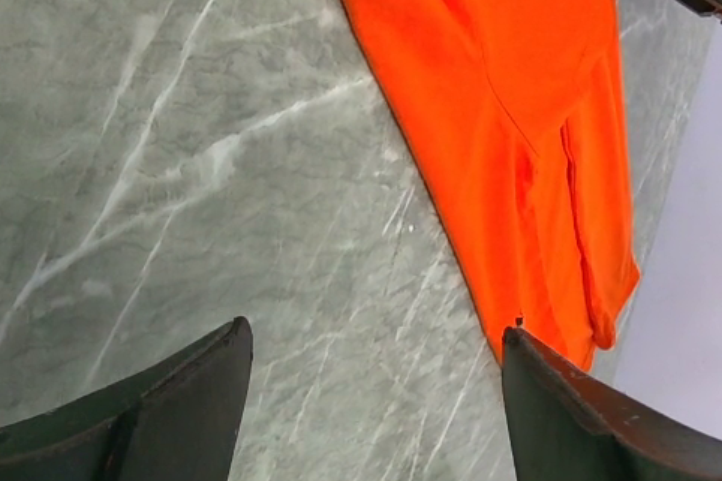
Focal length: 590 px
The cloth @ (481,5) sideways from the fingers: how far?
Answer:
Right: 42 millimetres
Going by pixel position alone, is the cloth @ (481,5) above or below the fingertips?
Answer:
Above
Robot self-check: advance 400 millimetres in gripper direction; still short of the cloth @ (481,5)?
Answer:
Nope
